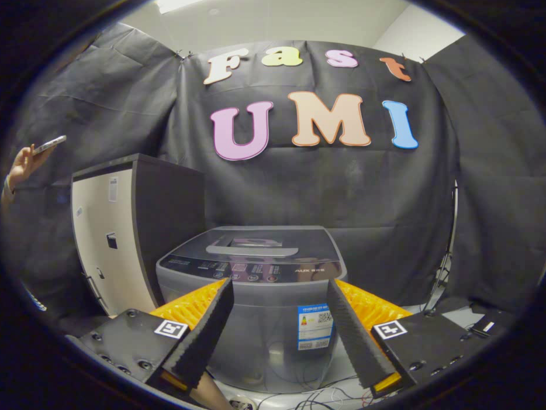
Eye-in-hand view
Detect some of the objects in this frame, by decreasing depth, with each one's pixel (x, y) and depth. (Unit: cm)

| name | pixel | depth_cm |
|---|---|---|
| pink letter U | [225, 146] | 76.9 |
| black curtain | [386, 204] | 72.1 |
| blue letter I | [403, 138] | 69.0 |
| beige letter M | [345, 112] | 68.7 |
| gray washing machine | [279, 335] | 29.9 |

